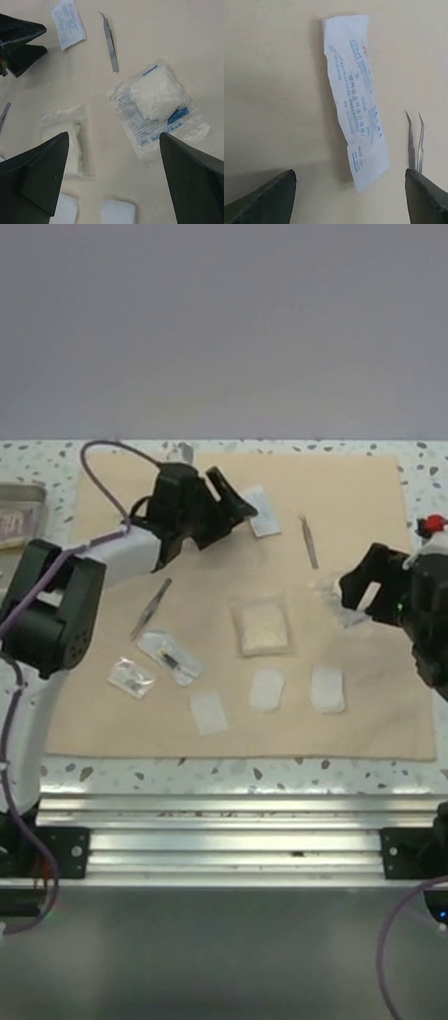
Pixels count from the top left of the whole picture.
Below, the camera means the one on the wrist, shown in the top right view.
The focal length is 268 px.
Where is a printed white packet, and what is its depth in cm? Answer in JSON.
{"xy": [355, 117], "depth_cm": 17.7}
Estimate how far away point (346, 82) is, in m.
0.172
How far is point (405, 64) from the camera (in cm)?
23.8
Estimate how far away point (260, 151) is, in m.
0.140
